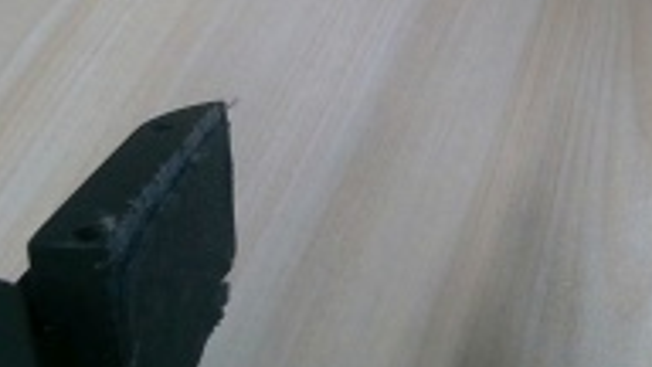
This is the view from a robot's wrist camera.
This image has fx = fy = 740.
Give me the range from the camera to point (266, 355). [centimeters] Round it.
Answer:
roughly 16 cm
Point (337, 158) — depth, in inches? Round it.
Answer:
roughly 7 in
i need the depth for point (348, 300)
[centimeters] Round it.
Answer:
roughly 16 cm
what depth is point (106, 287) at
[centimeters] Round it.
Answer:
roughly 7 cm
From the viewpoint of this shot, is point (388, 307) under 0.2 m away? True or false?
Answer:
true
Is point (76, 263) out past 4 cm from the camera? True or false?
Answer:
true
